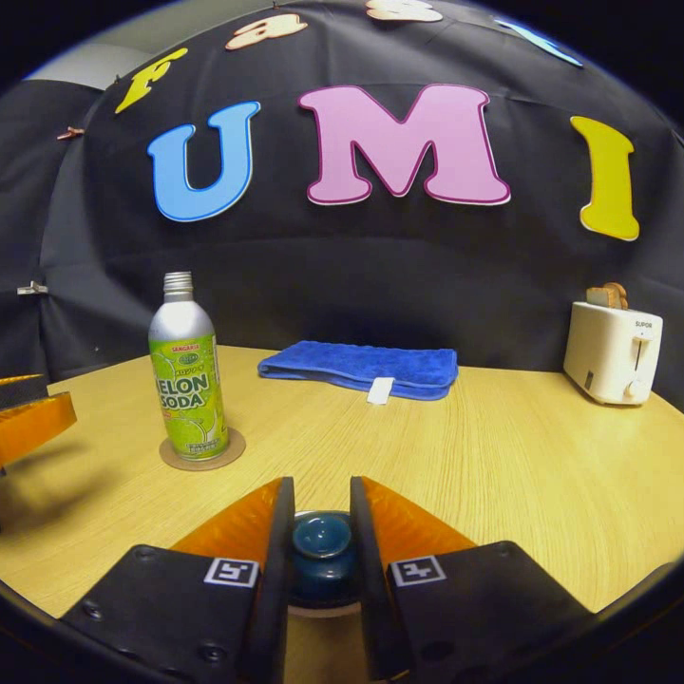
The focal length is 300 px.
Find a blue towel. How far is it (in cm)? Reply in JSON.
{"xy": [341, 364], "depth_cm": 58.5}
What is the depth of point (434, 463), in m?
0.284
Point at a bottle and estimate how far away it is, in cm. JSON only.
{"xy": [180, 326], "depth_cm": 24.5}
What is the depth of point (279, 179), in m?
0.530
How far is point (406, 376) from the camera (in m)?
0.506
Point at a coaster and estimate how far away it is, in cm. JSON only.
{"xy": [236, 447], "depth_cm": 31.7}
